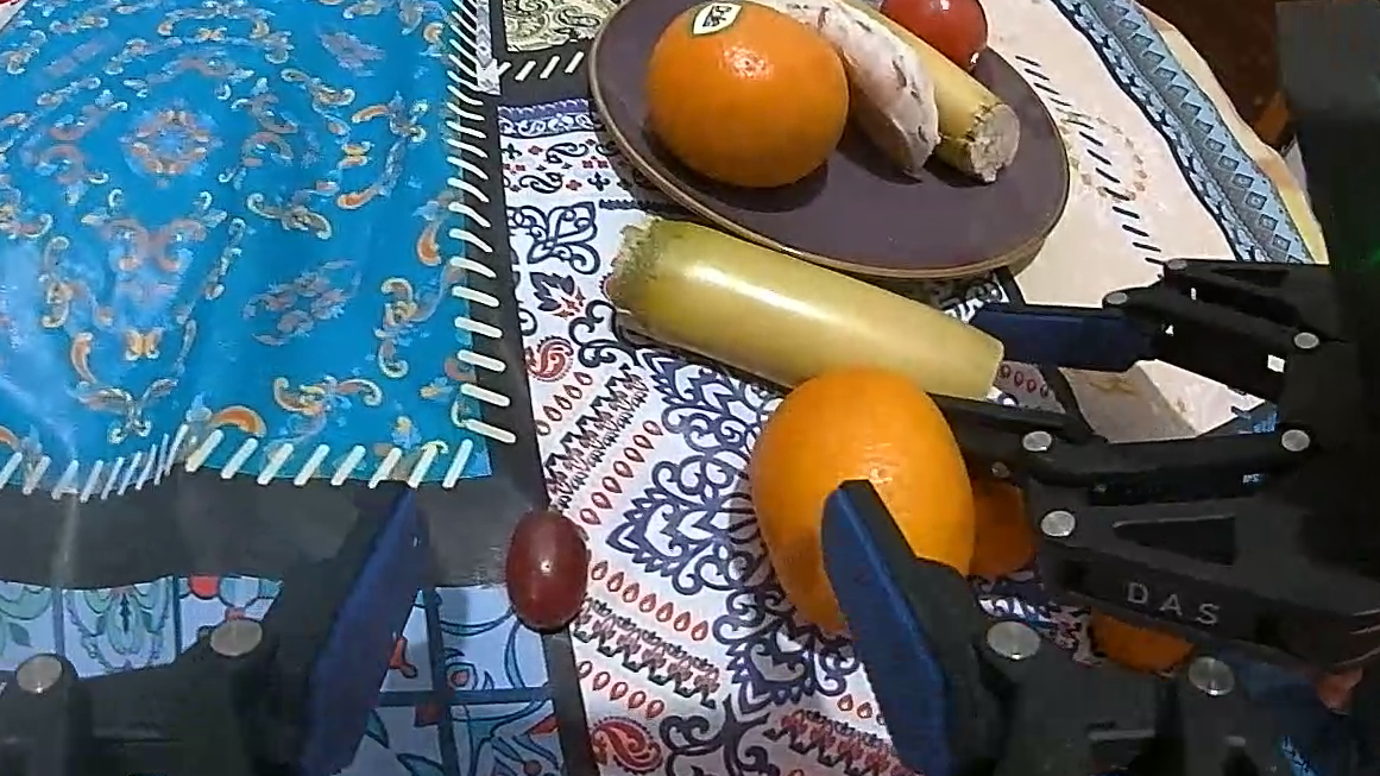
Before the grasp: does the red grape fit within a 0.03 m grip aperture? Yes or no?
yes

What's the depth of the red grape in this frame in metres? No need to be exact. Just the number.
0.16

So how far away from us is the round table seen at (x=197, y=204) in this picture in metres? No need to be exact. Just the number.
0.22

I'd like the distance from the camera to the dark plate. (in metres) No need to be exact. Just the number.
0.24

